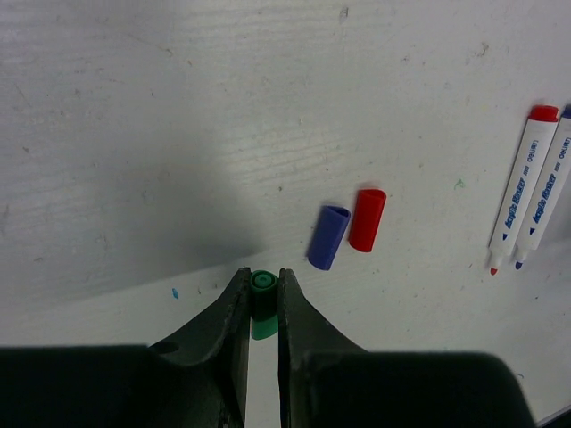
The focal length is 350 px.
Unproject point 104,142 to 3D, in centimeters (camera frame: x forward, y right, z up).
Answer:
(11.8, -6.4, 2.5)

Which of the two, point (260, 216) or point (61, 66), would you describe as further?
point (260, 216)

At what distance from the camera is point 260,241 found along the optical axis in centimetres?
16.0

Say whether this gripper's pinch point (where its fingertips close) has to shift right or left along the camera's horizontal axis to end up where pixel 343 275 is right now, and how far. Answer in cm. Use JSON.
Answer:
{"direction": "right", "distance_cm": 3.6}

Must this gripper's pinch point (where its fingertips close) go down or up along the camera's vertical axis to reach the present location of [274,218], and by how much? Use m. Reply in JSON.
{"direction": "up", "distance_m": 0.023}

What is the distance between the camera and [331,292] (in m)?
0.193

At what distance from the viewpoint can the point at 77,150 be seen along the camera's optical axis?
116mm

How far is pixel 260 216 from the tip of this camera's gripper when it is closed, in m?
0.026

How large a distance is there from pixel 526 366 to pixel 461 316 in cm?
16.1

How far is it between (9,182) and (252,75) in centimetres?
8.9

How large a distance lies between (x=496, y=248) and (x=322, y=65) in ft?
0.559

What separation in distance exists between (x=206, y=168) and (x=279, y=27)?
5.8cm

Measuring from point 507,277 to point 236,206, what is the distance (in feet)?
0.711

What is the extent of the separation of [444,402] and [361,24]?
5.33 inches

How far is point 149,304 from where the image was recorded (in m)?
0.153

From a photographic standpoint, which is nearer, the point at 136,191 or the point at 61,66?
the point at 61,66

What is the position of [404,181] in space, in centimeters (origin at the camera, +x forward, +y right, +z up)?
(17.5, 5.7, 1.8)

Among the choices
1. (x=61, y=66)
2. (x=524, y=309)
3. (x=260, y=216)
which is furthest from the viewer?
(x=524, y=309)

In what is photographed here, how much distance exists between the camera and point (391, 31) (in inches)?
5.40

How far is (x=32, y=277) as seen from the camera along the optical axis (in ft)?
0.425

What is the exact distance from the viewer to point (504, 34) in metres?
0.157

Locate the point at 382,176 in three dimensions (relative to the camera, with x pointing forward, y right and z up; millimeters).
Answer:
(169, 44, 19)

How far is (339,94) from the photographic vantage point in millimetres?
141

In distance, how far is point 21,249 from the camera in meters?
0.124

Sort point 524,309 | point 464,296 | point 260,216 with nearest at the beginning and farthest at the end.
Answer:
point 260,216 < point 464,296 < point 524,309

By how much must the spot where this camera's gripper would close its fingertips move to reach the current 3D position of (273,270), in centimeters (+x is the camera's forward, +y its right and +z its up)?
(2.2, 0.0, -0.2)

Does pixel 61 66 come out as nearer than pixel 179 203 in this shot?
Yes
